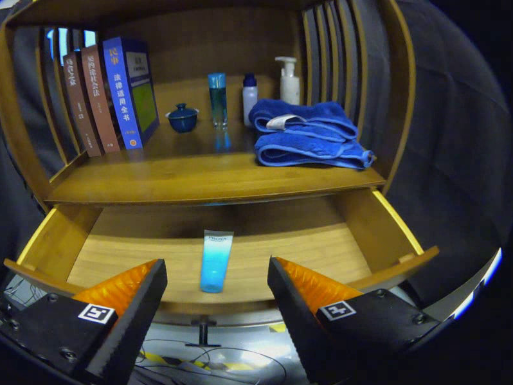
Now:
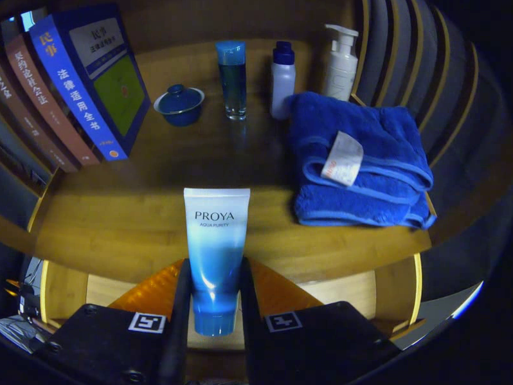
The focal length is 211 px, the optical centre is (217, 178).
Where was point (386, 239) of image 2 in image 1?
[335, 174]
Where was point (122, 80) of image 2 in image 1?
[145, 97]
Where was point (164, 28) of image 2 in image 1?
[175, 68]
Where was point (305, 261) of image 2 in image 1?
[266, 182]
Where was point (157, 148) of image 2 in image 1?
[164, 141]
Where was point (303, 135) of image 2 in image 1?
[255, 111]
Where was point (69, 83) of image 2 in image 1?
[119, 84]
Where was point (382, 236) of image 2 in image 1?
[331, 172]
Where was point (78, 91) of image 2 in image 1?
[123, 90]
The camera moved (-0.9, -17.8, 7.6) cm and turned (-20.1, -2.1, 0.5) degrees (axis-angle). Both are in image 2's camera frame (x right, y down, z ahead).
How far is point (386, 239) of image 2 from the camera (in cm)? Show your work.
Same point in image 1: (335, 174)
Lens distortion: too large to triangulate
Estimated depth ≈ 16.8 cm
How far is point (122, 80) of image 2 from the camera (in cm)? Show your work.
Same point in image 1: (145, 97)
Lens distortion: too large to triangulate
Estimated depth ≈ 26.3 cm
